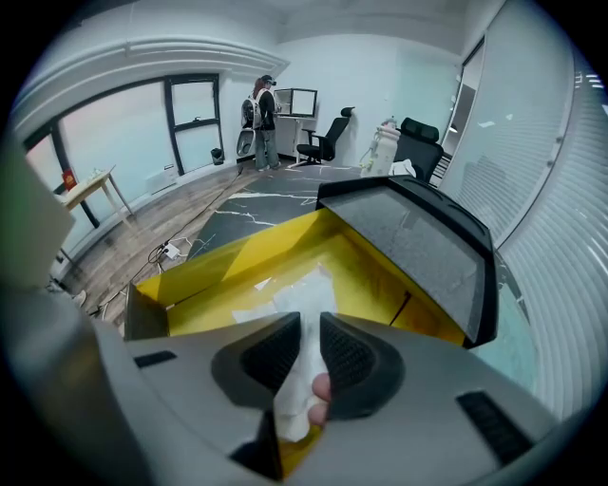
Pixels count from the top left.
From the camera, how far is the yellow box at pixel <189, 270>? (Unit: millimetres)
109 mm
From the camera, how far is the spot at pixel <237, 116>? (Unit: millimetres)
2047 mm
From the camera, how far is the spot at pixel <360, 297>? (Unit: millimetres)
142 mm
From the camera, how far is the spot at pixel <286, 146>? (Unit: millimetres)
2742 mm
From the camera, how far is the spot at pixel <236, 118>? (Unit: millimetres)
2058 mm
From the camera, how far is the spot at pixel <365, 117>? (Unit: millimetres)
1735 mm
